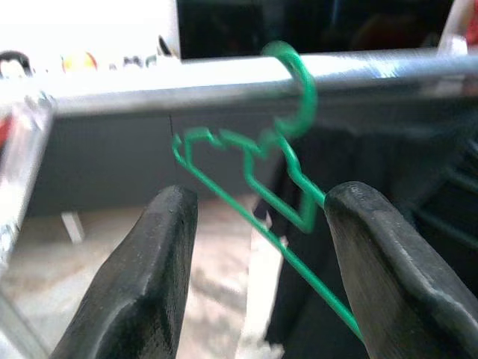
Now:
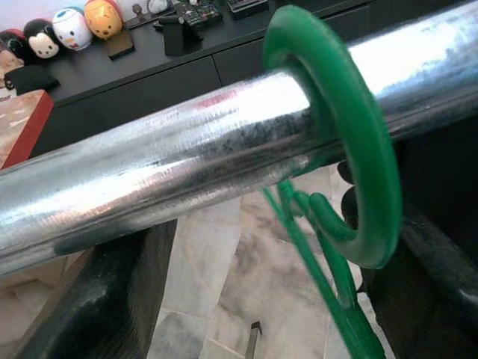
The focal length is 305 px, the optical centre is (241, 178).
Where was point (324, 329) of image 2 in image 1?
out of view
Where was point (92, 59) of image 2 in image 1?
hidden
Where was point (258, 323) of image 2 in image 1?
out of view
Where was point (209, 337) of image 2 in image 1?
out of view
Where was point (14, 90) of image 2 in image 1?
out of view
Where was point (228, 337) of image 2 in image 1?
out of view
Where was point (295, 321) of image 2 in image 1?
out of view
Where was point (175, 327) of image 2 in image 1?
out of view
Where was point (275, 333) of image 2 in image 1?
out of view
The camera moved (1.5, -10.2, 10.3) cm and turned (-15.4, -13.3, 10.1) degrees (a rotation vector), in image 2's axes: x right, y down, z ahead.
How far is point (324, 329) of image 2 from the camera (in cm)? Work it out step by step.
In image 1: out of view, so can't triangulate
Estimated depth ≈ 76.0 cm
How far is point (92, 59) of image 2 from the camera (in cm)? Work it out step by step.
In image 1: hidden, so can't triangulate
Estimated depth ≈ 85.6 cm
